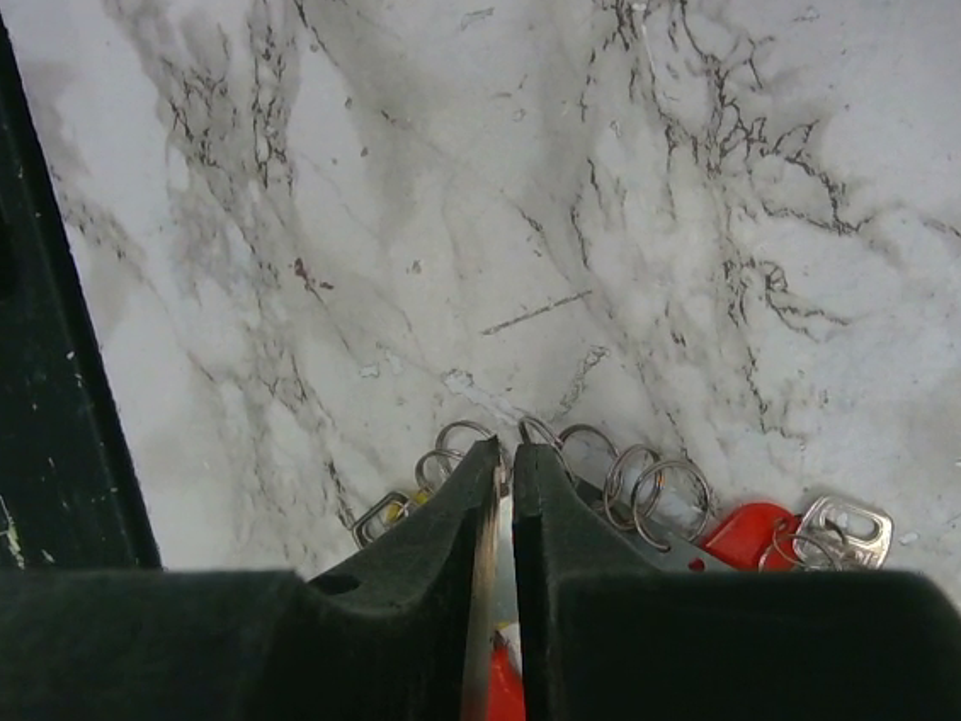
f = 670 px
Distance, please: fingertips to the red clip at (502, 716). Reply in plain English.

Straight-line range from the fingertips to the red clip at (502, 716): 3.8 inches.

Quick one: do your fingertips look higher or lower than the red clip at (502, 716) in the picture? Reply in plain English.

The fingertips are higher in the picture.

